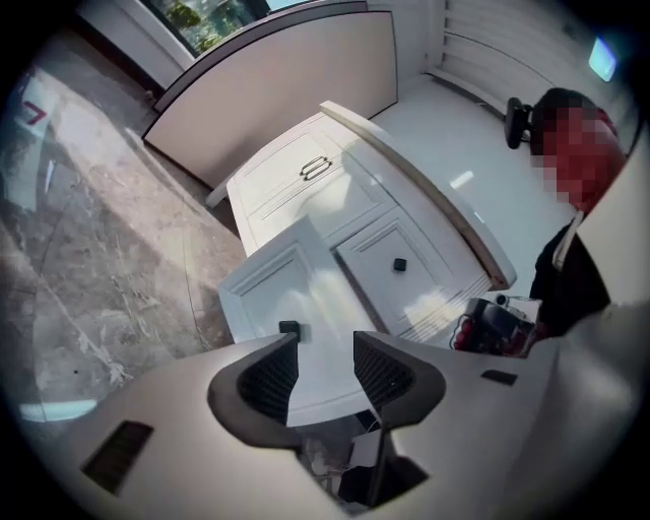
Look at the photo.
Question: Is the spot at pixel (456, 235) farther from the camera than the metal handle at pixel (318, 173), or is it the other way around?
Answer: The metal handle at pixel (318, 173) is more distant.

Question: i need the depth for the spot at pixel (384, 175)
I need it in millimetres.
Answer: About 442mm.

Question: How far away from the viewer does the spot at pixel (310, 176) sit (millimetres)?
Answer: The spot at pixel (310, 176) sits about 519mm away.

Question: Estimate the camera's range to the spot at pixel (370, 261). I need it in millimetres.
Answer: About 402mm from the camera.

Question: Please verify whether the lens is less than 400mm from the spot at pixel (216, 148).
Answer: no

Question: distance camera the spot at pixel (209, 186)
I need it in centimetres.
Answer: 75.1cm or so.

